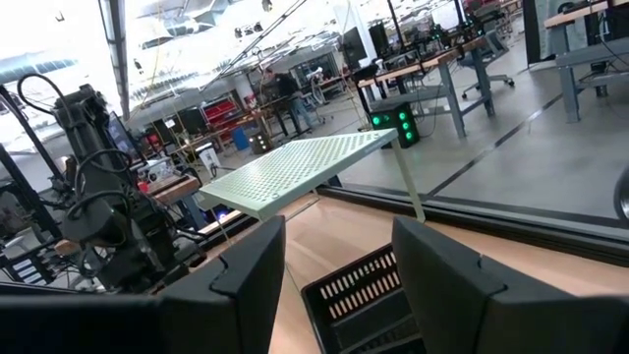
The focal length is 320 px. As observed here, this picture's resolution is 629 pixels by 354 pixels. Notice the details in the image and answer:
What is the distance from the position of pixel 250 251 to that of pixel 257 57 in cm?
468.1

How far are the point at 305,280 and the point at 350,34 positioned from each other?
4.019 meters

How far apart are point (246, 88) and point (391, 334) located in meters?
4.573

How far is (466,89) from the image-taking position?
368.6cm

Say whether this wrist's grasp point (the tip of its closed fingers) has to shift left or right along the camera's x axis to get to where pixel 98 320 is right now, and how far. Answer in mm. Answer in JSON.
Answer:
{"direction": "left", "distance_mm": 34}

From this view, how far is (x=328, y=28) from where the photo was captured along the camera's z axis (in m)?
4.443

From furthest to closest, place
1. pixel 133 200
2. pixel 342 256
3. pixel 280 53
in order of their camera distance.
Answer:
pixel 280 53
pixel 133 200
pixel 342 256

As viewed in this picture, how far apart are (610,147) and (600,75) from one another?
92.4 cm

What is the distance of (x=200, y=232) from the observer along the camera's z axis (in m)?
0.801

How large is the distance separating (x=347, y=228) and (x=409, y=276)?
48.1 cm

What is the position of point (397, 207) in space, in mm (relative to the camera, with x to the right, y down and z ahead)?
(143, 55, 546)

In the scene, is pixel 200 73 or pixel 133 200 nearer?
pixel 133 200

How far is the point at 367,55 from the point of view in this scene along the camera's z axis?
392.2 centimetres

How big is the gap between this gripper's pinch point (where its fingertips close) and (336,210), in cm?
55.3

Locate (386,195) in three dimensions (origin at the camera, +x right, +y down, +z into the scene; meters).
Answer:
(0.137, 0.036, 0.601)

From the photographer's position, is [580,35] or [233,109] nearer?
[580,35]

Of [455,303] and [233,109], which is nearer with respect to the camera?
[455,303]

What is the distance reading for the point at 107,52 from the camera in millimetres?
3528

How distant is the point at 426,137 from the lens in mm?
3623

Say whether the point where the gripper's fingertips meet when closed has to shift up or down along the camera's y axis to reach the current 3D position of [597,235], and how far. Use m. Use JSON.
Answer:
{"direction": "down", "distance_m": 0.040}

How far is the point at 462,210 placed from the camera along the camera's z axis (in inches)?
17.67

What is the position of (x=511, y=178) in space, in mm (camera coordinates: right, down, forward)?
(1358, 18, 2178)

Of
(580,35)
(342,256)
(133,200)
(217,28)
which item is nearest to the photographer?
(342,256)

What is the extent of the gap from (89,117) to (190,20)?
4046mm

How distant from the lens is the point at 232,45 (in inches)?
167.35

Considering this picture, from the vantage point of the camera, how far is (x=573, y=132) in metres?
2.433

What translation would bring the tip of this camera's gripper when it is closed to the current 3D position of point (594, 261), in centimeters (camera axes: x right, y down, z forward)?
(25.8, 6.3, 19.4)
